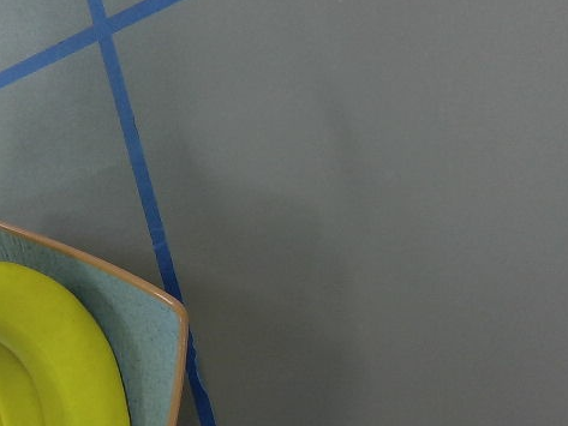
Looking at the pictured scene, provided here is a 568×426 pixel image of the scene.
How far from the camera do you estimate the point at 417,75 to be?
283mm

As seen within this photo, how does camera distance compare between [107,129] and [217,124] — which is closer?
[217,124]

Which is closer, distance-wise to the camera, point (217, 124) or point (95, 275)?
point (95, 275)

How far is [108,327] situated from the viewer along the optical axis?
296mm

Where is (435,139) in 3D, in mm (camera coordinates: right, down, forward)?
(76, -37, 282)

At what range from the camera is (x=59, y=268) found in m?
0.29

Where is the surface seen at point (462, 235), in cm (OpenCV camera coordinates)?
(8.9, 1.1, 28.0)

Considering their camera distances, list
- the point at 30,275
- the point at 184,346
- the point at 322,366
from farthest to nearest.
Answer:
1. the point at 322,366
2. the point at 30,275
3. the point at 184,346

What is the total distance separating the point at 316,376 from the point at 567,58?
0.666 ft

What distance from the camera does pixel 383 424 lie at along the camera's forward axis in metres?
0.30

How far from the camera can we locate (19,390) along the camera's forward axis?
28.8 cm

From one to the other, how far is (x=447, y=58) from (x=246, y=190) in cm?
12.6

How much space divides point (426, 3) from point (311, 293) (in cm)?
16.2

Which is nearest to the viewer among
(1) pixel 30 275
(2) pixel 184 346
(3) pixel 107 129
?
(2) pixel 184 346

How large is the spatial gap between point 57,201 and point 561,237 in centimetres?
29.3

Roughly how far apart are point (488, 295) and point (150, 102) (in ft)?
0.71

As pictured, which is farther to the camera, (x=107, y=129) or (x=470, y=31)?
(x=107, y=129)

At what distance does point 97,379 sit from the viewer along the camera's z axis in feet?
0.93

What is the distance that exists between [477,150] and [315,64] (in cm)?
9.5

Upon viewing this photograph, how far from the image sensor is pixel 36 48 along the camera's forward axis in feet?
1.17

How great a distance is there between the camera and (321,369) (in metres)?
0.31

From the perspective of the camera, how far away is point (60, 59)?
35.1 centimetres

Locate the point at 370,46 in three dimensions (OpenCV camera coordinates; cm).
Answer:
(4.5, -8.6, 28.9)
